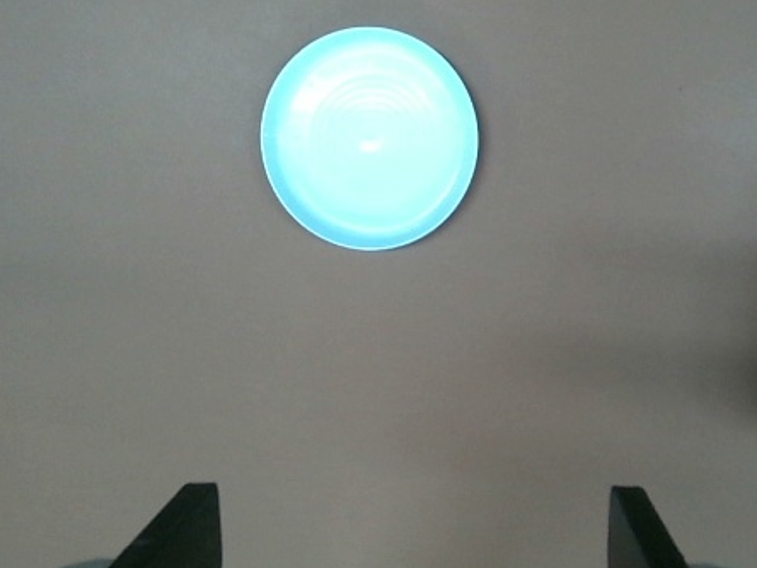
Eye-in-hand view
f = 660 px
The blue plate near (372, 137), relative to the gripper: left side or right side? left
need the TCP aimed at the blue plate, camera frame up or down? up
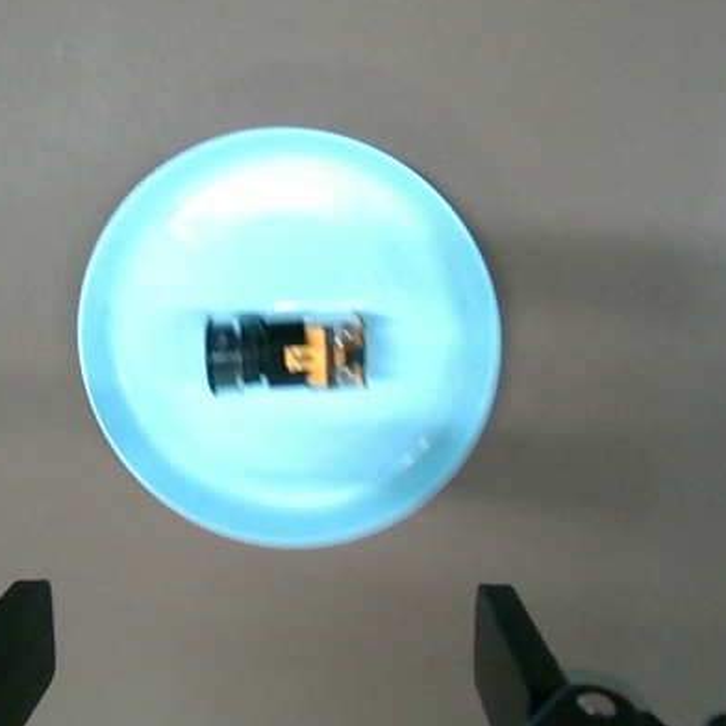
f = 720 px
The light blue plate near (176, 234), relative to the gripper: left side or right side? left
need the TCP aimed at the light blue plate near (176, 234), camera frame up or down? up
